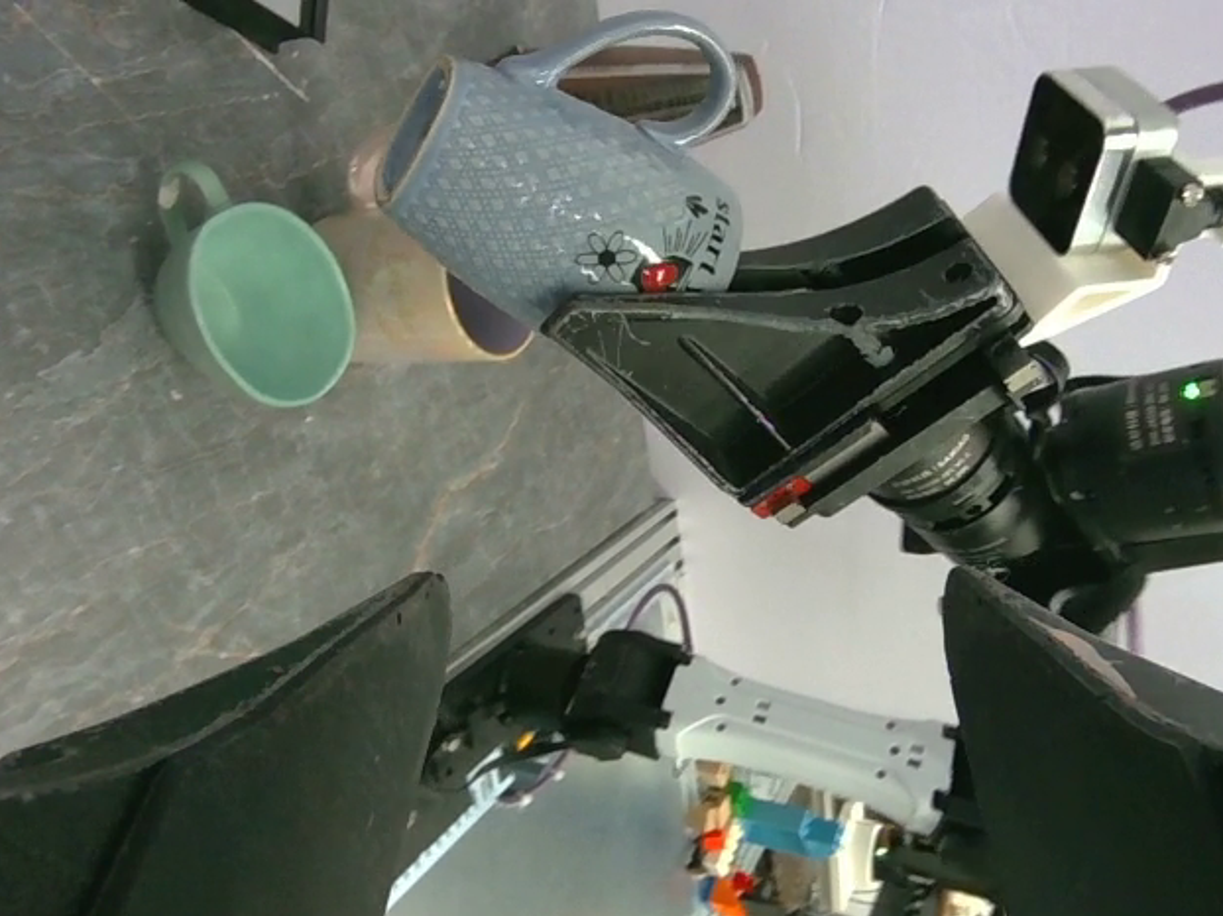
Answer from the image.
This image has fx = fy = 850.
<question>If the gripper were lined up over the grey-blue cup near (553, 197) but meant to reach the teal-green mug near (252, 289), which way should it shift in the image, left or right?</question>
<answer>Left.</answer>
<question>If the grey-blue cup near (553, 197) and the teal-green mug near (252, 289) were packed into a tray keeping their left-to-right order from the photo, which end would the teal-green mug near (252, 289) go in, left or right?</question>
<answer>Left.</answer>
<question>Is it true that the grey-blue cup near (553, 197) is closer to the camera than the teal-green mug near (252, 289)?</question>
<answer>Yes.</answer>
